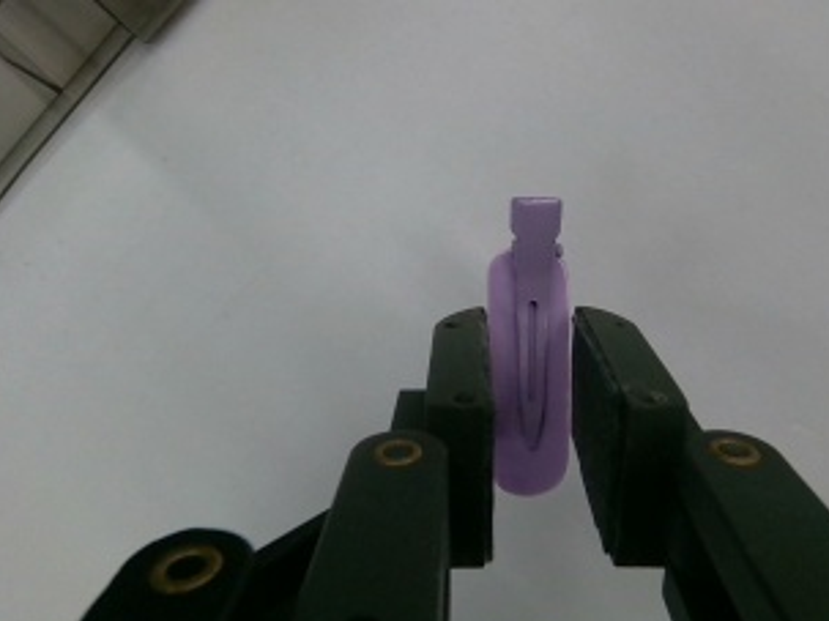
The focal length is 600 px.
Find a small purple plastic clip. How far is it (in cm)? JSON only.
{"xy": [526, 272], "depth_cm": 9.4}
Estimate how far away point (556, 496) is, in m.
0.14
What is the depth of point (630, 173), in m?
0.15
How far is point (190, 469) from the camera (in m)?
0.15
